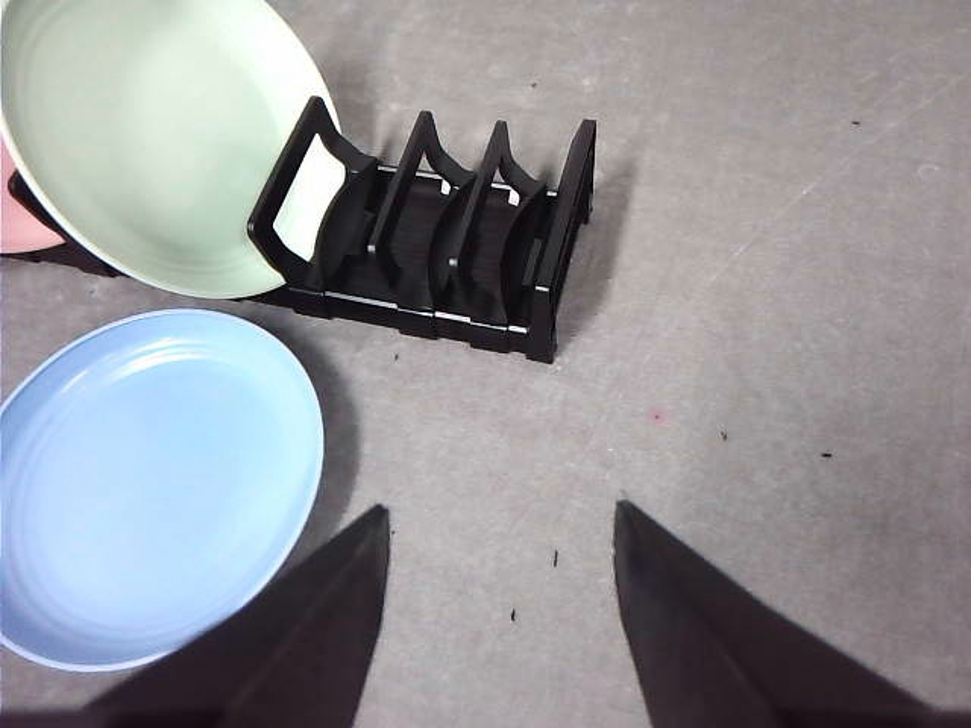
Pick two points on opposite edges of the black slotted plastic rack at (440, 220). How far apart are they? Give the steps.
Real size ≈ 12.2 cm
Edges: (397, 327), (436, 130)
Apparent size = √((436 - 397)² + (327 - 130)²) = 201 px
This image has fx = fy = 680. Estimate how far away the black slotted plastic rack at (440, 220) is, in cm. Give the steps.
Distance from the camera = focal length · real size / apparent size = 680 · 12.2 / 201 = 41.3 cm
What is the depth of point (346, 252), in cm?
43.1
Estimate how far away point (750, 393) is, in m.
0.389
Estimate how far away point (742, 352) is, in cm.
40.1
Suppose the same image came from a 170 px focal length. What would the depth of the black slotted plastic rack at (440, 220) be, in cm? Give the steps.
Distance from the camera = focal length · real size / apparent size = 170 · 12.2 / 201 = 10.3 cm
